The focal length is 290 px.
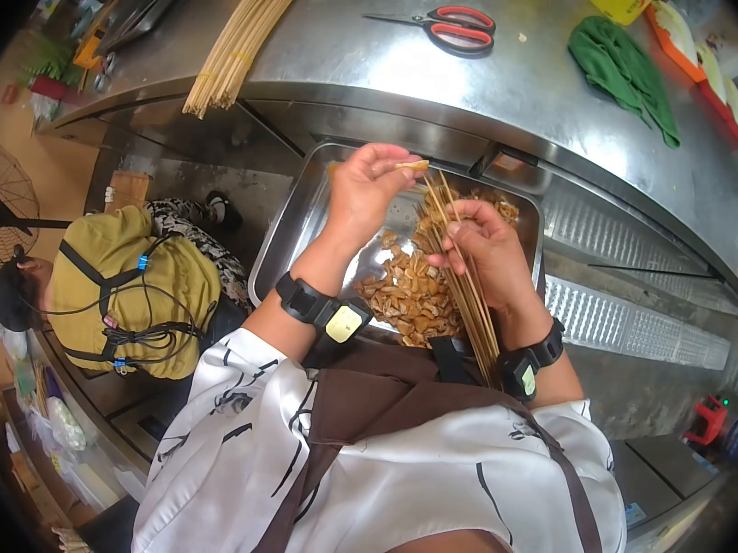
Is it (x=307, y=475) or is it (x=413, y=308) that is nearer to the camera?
(x=307, y=475)

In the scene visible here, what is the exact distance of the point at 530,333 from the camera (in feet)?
0.852

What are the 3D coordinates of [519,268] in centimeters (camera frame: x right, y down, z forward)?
(14.8, -0.7, 25.3)

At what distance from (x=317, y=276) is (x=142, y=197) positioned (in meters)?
0.963

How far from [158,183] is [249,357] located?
58.38 inches

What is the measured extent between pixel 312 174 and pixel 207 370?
1.068ft

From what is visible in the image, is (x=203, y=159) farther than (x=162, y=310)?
Yes

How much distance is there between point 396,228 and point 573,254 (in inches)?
36.54

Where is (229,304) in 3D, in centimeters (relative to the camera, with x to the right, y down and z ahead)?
(-33.3, 6.9, 62.1)

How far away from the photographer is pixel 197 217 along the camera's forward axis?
33.19 inches

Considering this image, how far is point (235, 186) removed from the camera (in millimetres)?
1079

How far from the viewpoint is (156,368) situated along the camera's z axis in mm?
515

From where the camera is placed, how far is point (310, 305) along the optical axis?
0.278 m

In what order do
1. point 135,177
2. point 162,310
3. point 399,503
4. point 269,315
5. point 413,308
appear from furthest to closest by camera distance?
point 135,177, point 162,310, point 413,308, point 269,315, point 399,503

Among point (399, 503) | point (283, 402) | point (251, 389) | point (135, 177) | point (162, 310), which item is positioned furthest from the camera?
point (135, 177)

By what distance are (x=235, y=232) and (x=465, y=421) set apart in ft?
3.699

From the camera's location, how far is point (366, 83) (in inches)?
9.07

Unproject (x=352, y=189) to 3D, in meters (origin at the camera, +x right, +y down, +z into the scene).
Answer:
(-0.016, -0.086, 0.270)

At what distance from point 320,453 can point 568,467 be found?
7.91 inches

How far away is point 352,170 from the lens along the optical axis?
273 mm

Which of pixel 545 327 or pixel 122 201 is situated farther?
pixel 122 201

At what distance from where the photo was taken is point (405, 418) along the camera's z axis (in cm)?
17.7

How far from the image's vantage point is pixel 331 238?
0.895 ft
